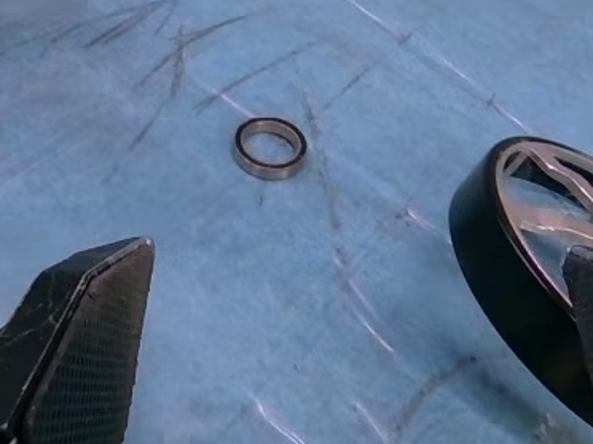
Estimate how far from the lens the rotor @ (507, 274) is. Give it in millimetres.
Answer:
about 129 mm
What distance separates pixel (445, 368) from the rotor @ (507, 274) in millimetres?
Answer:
about 29 mm
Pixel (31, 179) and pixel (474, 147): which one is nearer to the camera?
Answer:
pixel (31, 179)
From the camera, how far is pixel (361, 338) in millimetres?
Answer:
about 144 mm
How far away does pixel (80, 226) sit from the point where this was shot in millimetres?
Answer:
about 144 mm
